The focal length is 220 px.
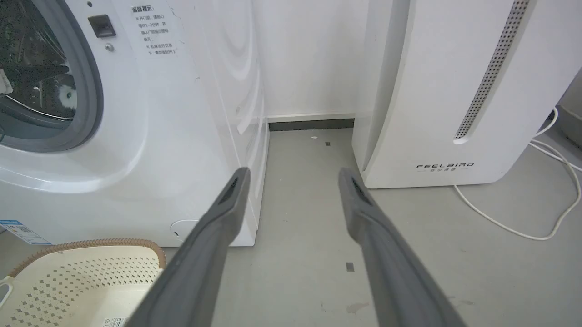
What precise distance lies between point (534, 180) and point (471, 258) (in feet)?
1.225

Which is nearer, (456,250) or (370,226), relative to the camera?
(370,226)

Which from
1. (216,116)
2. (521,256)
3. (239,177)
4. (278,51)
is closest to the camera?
(239,177)

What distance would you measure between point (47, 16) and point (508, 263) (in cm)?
87.0

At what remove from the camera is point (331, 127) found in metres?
0.900

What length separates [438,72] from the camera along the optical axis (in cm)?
39.5

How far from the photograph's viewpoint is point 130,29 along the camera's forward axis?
0.221 metres

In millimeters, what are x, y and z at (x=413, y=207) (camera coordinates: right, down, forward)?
(331, 123, 599)

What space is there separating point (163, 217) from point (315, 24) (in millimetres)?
650

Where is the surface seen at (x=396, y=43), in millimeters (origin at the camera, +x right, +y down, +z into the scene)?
(197, -217, 408)

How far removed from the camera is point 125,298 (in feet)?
1.524

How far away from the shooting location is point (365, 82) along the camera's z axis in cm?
55.5

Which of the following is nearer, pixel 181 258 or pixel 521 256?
pixel 181 258

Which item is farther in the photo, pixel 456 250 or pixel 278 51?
pixel 278 51

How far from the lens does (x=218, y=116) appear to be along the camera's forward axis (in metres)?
0.311

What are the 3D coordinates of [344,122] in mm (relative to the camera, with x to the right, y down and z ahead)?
(214, -152, 879)

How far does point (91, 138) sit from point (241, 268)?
380mm

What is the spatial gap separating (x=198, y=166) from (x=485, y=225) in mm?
674

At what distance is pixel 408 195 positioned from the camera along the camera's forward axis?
0.629 metres

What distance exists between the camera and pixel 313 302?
44.8 centimetres

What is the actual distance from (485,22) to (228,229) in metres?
0.481

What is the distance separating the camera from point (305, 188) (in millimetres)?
677

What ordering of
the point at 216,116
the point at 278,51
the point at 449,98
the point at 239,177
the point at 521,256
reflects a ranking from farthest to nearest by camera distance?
the point at 278,51
the point at 521,256
the point at 449,98
the point at 216,116
the point at 239,177
